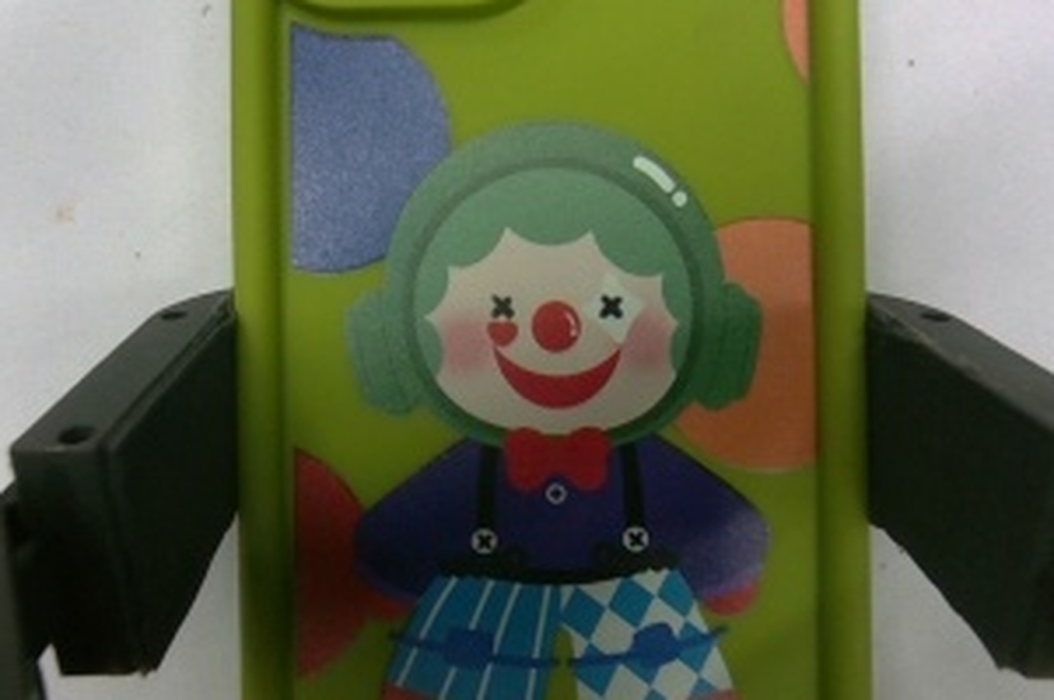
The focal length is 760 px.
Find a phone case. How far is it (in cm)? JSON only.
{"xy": [548, 155], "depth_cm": 8.0}
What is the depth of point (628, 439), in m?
0.08
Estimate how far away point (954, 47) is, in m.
0.10
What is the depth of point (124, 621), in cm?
6.2
